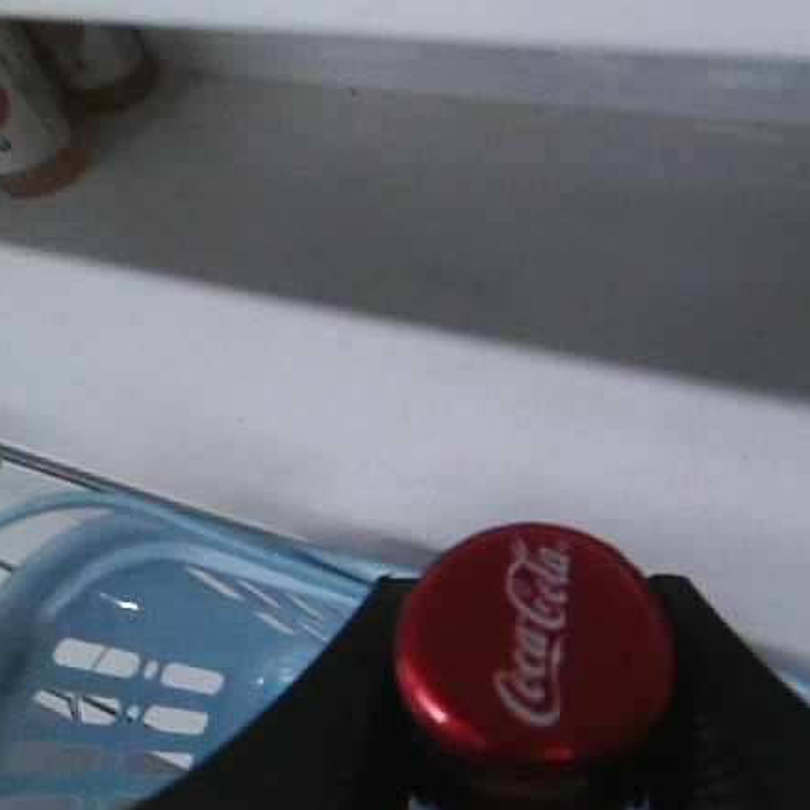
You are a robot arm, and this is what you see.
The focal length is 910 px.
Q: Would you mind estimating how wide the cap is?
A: ~2.6 centimeters.
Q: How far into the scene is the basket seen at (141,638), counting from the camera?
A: ~33.3 centimeters.
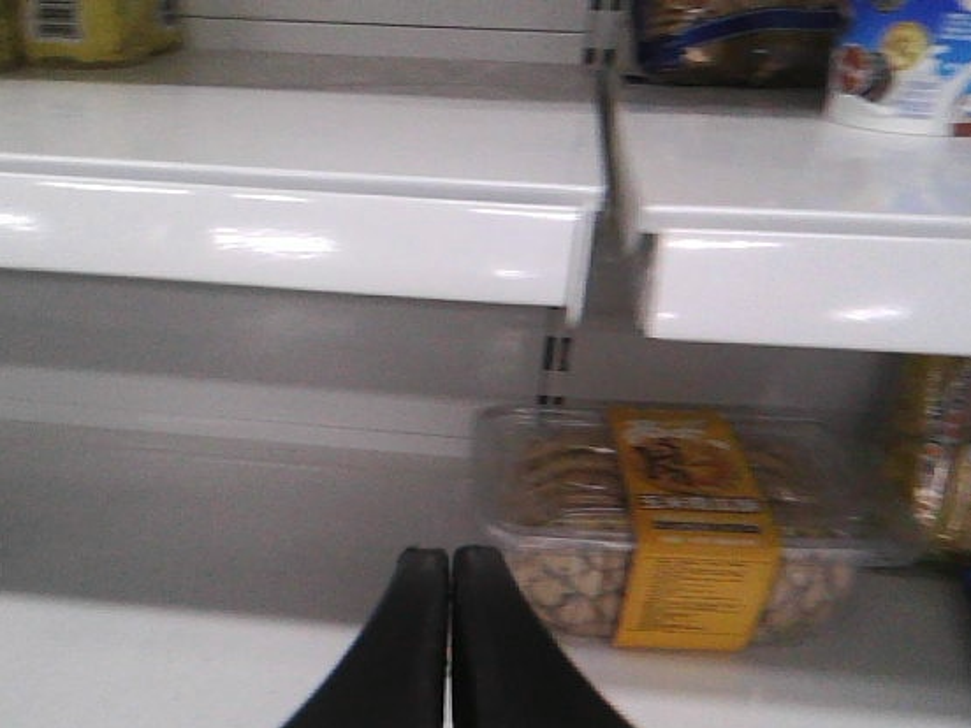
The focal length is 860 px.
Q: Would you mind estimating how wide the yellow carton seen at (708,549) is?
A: ~7.3 centimeters.
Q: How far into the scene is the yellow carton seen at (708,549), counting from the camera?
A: ~44.4 centimeters.
